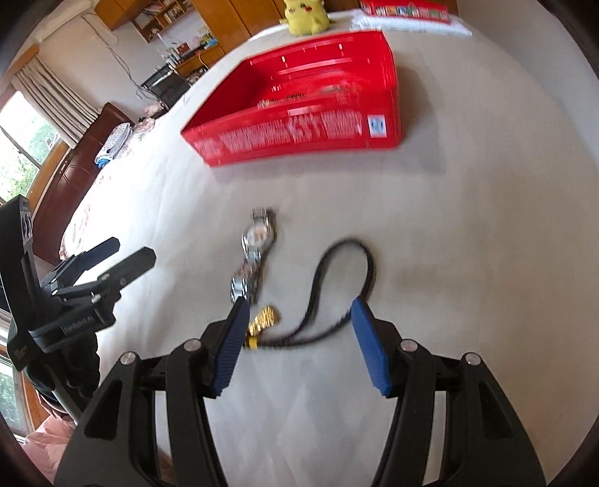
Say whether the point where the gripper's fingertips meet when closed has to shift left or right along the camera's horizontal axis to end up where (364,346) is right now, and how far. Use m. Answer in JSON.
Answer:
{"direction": "right", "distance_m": 0.025}

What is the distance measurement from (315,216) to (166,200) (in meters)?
0.24

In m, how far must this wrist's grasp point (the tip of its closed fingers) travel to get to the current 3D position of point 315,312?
0.03

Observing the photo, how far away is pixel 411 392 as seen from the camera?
50 mm

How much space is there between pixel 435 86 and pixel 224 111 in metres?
0.31

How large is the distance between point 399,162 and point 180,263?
0.797 ft

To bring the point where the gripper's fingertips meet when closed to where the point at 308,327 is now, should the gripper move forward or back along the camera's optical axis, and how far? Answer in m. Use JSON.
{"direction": "forward", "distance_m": 0.024}

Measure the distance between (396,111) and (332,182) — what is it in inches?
3.49

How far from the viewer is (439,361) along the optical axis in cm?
6.5

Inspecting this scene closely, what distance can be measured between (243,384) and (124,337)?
19.4cm

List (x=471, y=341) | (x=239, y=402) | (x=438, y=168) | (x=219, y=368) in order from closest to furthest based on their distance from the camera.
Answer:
1. (x=219, y=368)
2. (x=471, y=341)
3. (x=239, y=402)
4. (x=438, y=168)

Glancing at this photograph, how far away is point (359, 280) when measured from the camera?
6.14 inches

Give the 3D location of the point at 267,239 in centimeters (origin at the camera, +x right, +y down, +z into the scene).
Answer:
(-2.8, -0.6, 19.1)

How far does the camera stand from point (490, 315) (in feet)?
0.36

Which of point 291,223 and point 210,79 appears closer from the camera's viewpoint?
point 291,223

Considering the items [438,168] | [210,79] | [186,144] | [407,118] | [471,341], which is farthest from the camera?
[210,79]

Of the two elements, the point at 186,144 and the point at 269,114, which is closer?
the point at 269,114

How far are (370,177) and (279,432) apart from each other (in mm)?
218

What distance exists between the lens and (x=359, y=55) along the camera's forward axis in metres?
0.27

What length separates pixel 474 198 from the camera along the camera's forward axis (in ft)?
0.48

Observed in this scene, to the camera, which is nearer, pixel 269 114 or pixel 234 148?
pixel 269 114

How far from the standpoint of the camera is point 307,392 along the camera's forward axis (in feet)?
0.44

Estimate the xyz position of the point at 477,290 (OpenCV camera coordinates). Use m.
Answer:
(0.121, 0.031, 0.122)

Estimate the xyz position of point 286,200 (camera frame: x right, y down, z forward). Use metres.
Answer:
(-0.013, -0.041, 0.209)

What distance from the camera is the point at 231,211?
0.23 meters

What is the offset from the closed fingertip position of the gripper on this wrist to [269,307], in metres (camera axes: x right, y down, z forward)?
(-0.025, 0.010, 0.040)

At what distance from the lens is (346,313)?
0.490 ft
